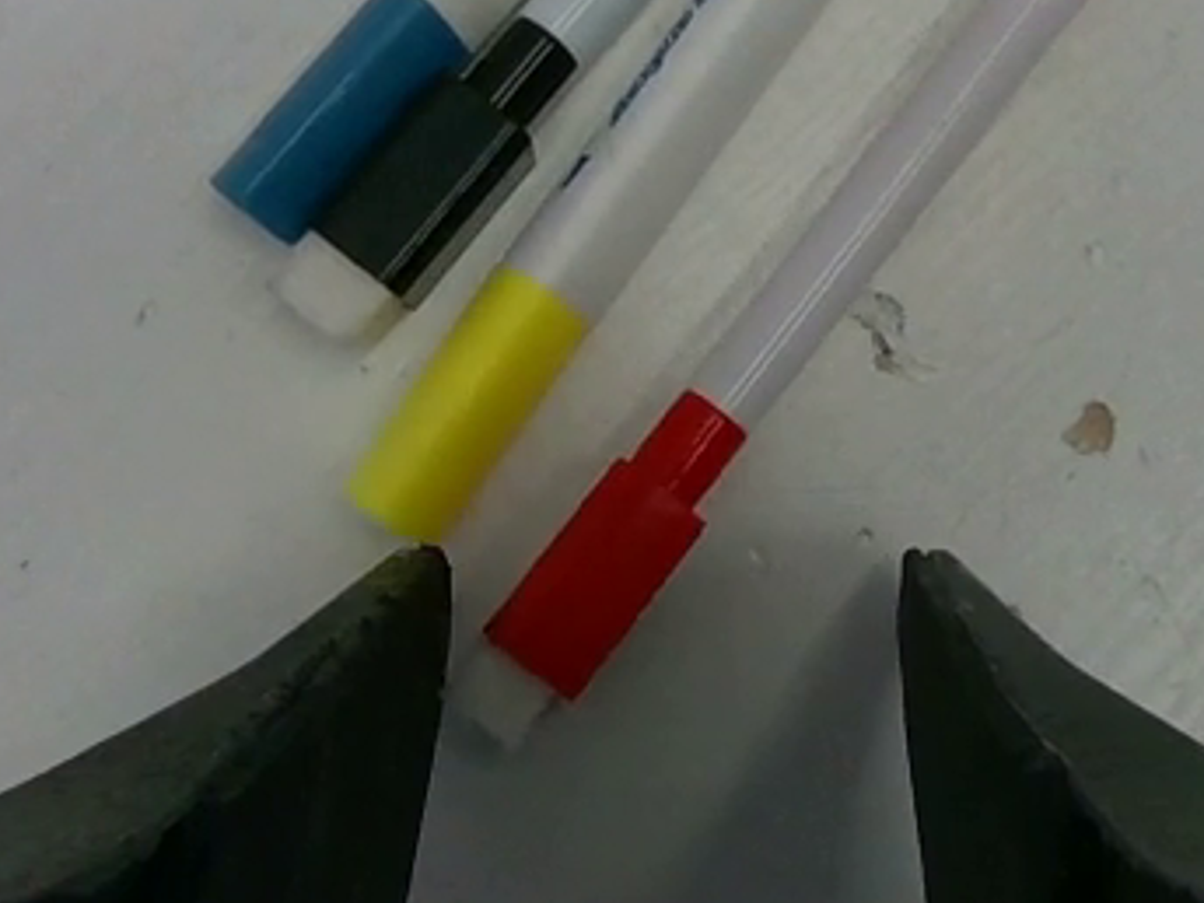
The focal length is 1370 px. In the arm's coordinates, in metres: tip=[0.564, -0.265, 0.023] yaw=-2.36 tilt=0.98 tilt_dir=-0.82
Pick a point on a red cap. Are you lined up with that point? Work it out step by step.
Red cap: pixel (610, 551)
Spot straight below the gripper: (695, 574)
Gap right in the picture ≈ -0.009 m
Gap up in the picture ≈ 0.002 m
Picture right, in the arm's axes = (cos(yaw), sin(yaw)) = (cos(-2.36), sin(-2.36)) = (-0.710, -0.704)
Picture up, in the arm's axes = (-sin(yaw), cos(yaw)) = (0.704, -0.710)
Move = gap right × picture right + gap up × picture up = -0.009 × (-0.710, -0.704) + 0.002 × (0.704, -0.710) = (0.008, 0.005) m
Target = tip + move = (0.564, -0.265) + (0.008, 0.005) = (0.572, -0.260) m
Distance to move = √(0.008² + 0.005²) = 0.009 m
Lined up (within 0.02 m)? 0.009 < 0.02, so yes
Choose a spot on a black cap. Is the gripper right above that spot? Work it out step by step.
Black cap: pixel (460, 176)
Spot straight below the gripper: (695, 574)
Gap right in the picture ≈ -0.026 m
Gap up in the picture ≈ 0.042 m
Picture right, in the arm's axes = (cos(yaw), sin(yaw)) = (cos(-2.36), sin(-2.36)) = (-0.710, -0.704)
Picture up, in the arm's axes = (-sin(yaw), cos(yaw)) = (0.704, -0.710)
Move = gap right × picture right + gap up × picture up = -0.026 × (-0.710, -0.704) + 0.042 × (0.704, -0.710) = (0.048, -0.012) m
Target = tip + move = (0.564, -0.265) + (0.048, -0.012) = (0.612, -0.277) m
Distance to move = √(0.048² + (-0.012)²) = 0.049 m
Lined up (within 0.02 m)? 0.049 ≥ 0.02, so no
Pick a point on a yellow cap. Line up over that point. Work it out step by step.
Yellow cap: pixel (470, 400)
Spot straight below the gripper: (695, 574)
Gap right in the picture ≈ -0.025 m
Gap up in the picture ≈ 0.019 m
Picture right, in the arm's axes = (cos(yaw), sin(yaw)) = (cos(-2.36), sin(-2.36)) = (-0.710, -0.704)
Picture up, in the arm's axes = (-sin(yaw), cos(yaw)) = (0.704, -0.710)
Move = gap right × picture right + gap up × picture up = -0.025 × (-0.710, -0.704) + 0.019 × (0.704, -0.710) = (0.031, 0.004) m
Target = tip + move = (0.564, -0.265) + (0.031, 0.004) = (0.595, -0.261) m
Distance to move = √(0.031² + 0.004²) = 0.031 m
Lined up before moving (within 0.02 m)? 0.031 ≥ 0.02, so no
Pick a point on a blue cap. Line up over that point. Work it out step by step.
Blue cap: pixel (330, 113)
Spot straight below the gripper: (695, 574)
Gap right in the picture ≈ -0.040 m
Gap up in the picture ≈ 0.049 m
Picture right, in the arm's axes = (cos(yaw), sin(yaw)) = (cos(-2.36), sin(-2.36)) = (-0.710, -0.704)
Picture up, in the arm's axes = (-sin(yaw), cos(yaw)) = (0.704, -0.710)
Move = gap right × picture right + gap up × picture up = -0.040 × (-0.710, -0.704) + 0.049 × (0.704, -0.710) = (0.063, -0.007) m
Target = tip + move = (0.564, -0.265) + (0.063, -0.007) = (0.627, -0.272) m
Distance to move = √(0.063² + (-0.007)²) = 0.063 m
Lined up before moving (within 0.02 m)? 0.063 ≥ 0.02, so no
